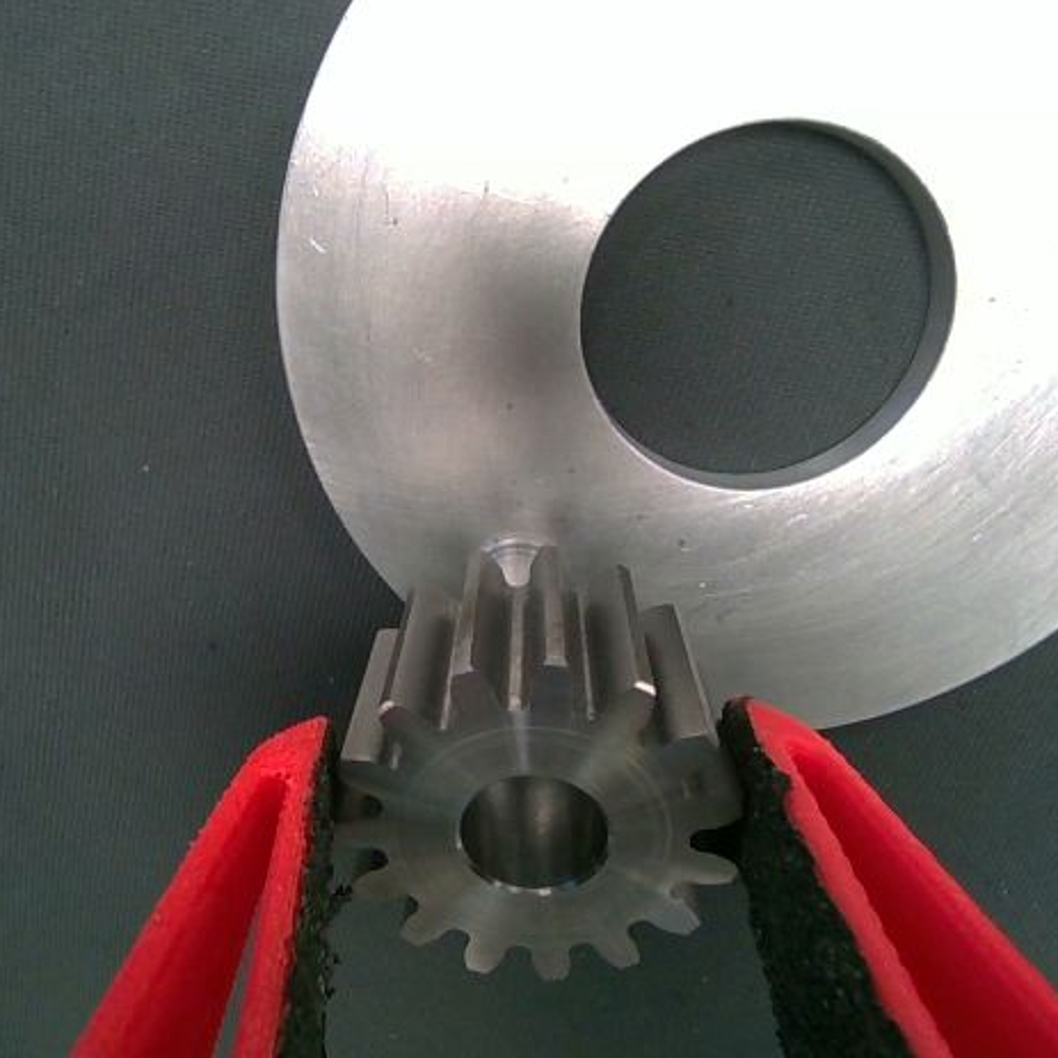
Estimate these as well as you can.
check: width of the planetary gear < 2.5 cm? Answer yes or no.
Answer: no
